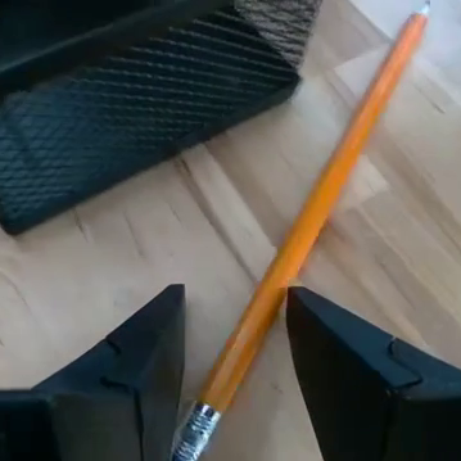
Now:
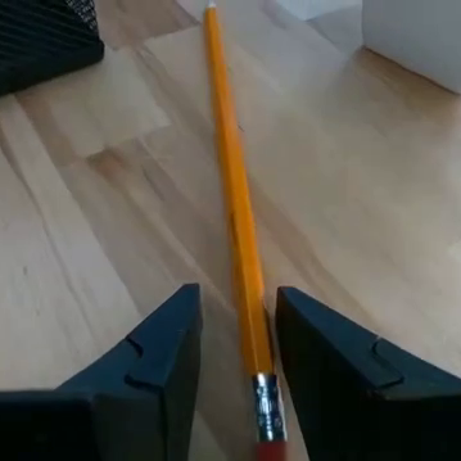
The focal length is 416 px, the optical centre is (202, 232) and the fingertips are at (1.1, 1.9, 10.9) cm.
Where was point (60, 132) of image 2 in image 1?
[264, 193]
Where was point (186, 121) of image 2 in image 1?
[406, 184]
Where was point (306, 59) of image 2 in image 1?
out of view
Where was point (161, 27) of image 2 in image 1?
[349, 49]
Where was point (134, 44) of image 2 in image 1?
[325, 73]
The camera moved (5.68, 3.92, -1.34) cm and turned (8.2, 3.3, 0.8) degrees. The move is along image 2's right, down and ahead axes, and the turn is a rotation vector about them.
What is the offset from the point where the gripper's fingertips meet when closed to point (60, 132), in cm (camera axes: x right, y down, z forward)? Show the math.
Same point in image 1: (264, 193)
Lens distortion: small
Corrected for the turn = (264, 193) rotated by (-8.2, -3.3, -0.8) degrees = (239, 252)
Parallax in x = 239 − 60 = 179 px
Pixels from centre = 239 − 202 = 37 px
Depth = (focal length × move right − pixels from centre × move ahead) ÷ parallax = (416 × 5.68 − 37 × (-1.34)) ÷ 179 = (2362.88 − (-49.58)) ÷ 179 = 2412.46 ÷ 179 = 13.5 cm
Right of the camera = (x − centre x) × depth ÷ focal length = (60 − 202) × 13.5 ÷ 416 = -4.6 cm
Down from the camera = (y − centre y) × depth ÷ focal length = (132 − 232) × 13.5 ÷ 416 = -3.2 cm
Offset = (right, down, depth) − fingertips = (-4.6, -3.2, 13.5) − (1.1, 1.9, 10.9) = (-5.7, -5.1, 2.6) cm
Is that point where the fingertips would close? no
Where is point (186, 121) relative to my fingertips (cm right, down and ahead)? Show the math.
Same point in image 1: (406, 184)
Lens distortion: small
Corrected for the turn = (406, 184) rotated by (-8.2, -3.3, -0.8) degrees = (376, 242)
Parallax in x = 376 − 186 = 190 px
Pixels from centre = 376 − 202 = 174 px
Depth = (focal length × move right − pixels from centre × move ahead) ÷ parallax = (416 × 5.68 − 174 × (-1.34)) ÷ 190 = (2362.88 − (-233.16)) ÷ 190 = 2596.04 ÷ 190 = 13.7 cm
Right of the camera = (x − centre x) × depth ÷ focal length = (186 − 202) × 13.7 ÷ 416 = -0.5 cm
Down from the camera = (y − centre y) × depth ÷ focal length = (121 − 232) × 13.7 ÷ 416 = -3.7 cm
Offset = (right, down, depth) − fingertips = (-0.5, -3.7, 13.7) − (1.1, 1.9, 10.9) = (-1.6, -5.6, 2.8) cm
Is that point where the fingertips would close? no
